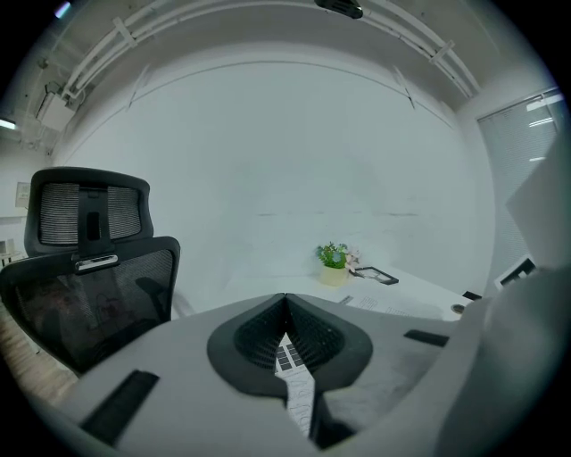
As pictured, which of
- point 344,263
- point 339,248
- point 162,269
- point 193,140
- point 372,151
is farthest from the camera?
point 372,151

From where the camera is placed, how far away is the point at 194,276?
2.056 ft

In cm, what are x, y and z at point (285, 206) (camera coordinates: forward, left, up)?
(63.6, -0.2, 10.3)

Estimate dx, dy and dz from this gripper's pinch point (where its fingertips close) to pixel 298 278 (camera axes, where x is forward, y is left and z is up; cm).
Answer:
(52.4, -6.0, -19.1)

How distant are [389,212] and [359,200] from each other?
22.0 cm

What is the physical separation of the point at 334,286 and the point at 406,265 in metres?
0.616

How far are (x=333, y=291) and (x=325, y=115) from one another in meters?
0.908

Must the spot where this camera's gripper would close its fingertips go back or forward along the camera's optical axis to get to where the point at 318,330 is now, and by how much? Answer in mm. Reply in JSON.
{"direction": "back", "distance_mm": 42}

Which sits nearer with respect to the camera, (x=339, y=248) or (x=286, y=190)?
(x=339, y=248)

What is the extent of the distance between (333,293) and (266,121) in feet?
2.887

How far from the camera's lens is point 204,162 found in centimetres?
60.2

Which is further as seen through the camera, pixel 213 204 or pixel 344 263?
pixel 213 204

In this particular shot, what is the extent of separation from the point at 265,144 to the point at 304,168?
0.772ft

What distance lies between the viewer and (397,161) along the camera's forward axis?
66.0cm

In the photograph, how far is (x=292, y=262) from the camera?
651 mm

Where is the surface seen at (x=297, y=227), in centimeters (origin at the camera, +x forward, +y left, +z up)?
(64.4, -6.3, 0.5)

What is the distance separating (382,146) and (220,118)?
96.8 centimetres

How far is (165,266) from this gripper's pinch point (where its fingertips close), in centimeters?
45.2

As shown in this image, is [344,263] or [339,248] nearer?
[344,263]

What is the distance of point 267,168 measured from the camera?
2.042ft

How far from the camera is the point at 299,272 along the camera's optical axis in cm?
65.5

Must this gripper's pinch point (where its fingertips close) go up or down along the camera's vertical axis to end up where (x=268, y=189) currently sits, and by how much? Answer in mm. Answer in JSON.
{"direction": "up", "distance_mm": 238}

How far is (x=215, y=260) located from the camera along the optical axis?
2.063ft

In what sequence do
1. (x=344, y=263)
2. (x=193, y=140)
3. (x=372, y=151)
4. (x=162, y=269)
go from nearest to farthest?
(x=162, y=269)
(x=344, y=263)
(x=193, y=140)
(x=372, y=151)

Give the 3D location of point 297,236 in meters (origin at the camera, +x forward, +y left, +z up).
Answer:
(0.646, -0.063, -0.043)

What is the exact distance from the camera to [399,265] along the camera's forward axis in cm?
68.9

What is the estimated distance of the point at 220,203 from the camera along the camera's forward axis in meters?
0.618
